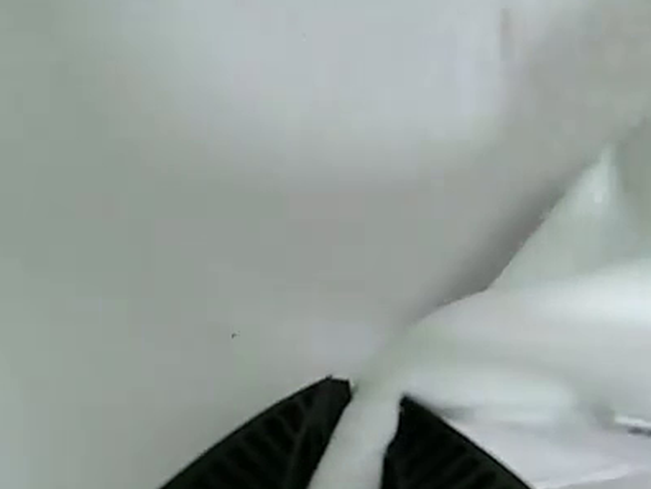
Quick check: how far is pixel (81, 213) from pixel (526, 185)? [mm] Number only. 143
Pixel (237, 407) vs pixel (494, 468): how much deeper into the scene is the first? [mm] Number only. 133
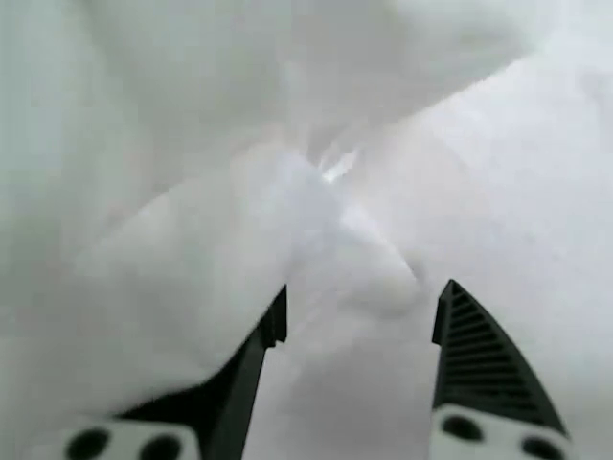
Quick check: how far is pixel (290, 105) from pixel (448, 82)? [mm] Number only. 50
